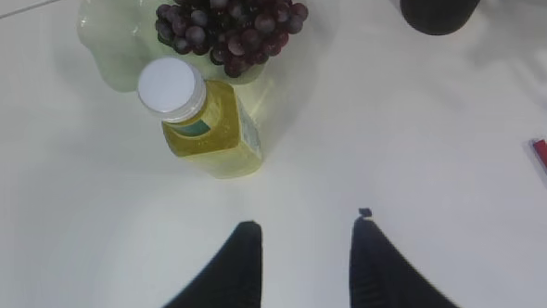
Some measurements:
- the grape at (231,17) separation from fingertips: 14.5 inches.
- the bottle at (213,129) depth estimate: 13.5 inches.
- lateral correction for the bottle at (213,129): Left.
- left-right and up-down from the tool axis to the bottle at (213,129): Left by 2.7 inches / down by 1.8 inches.
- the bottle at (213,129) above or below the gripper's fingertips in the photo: Above.
